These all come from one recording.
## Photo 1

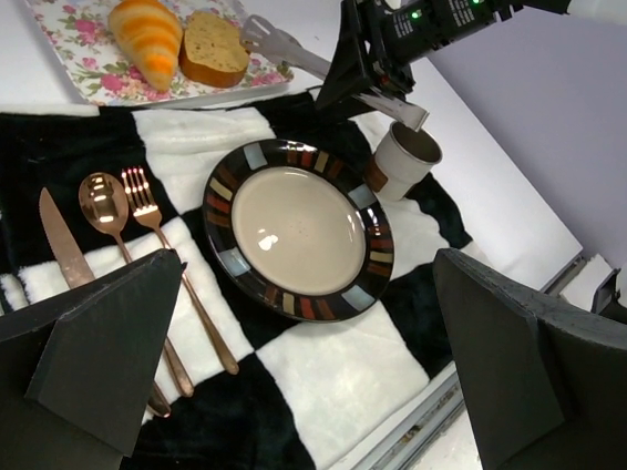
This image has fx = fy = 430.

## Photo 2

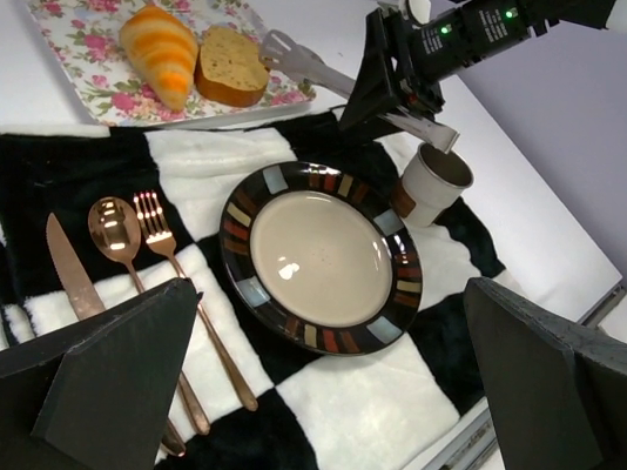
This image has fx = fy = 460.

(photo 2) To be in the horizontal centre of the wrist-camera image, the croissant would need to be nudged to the right.
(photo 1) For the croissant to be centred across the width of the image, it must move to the right.
